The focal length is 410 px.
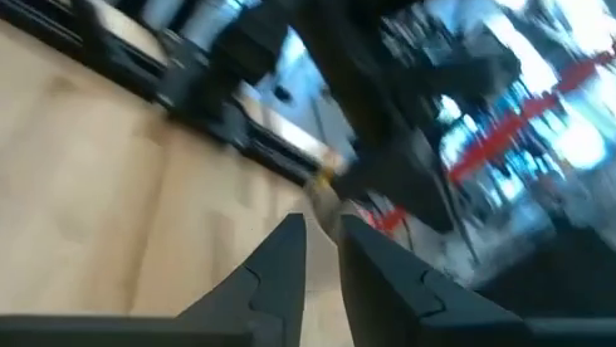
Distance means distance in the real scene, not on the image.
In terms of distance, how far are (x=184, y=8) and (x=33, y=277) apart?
2.896ft

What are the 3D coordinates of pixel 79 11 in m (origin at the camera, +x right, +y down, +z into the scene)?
(-0.246, -0.174, 0.426)

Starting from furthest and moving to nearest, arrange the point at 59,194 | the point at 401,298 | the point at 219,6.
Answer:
1. the point at 219,6
2. the point at 59,194
3. the point at 401,298

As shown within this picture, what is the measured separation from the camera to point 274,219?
0.52 meters

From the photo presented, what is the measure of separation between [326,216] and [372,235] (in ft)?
0.96

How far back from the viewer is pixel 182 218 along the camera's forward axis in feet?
1.34

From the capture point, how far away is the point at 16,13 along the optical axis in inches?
16.47

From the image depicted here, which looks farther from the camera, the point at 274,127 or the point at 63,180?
the point at 274,127

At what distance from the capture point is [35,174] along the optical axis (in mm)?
324

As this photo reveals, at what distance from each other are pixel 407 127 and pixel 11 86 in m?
0.36

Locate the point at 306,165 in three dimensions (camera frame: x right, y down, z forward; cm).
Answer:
(-0.4, -1.3, 65.1)

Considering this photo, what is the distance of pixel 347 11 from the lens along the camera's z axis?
270mm

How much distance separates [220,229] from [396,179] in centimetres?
24.7

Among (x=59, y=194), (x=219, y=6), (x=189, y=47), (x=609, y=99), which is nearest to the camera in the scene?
(x=59, y=194)

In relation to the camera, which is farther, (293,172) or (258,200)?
(293,172)

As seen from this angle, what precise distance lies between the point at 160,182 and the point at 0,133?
0.474 ft

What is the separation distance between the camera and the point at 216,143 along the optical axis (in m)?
0.54

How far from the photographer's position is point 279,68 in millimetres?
489

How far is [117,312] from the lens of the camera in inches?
11.63

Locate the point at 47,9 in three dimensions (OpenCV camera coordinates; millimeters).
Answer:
(-298, -187, 450)

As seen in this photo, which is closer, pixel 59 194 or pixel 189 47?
pixel 59 194

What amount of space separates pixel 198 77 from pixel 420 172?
370 millimetres

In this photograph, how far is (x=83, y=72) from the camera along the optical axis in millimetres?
453
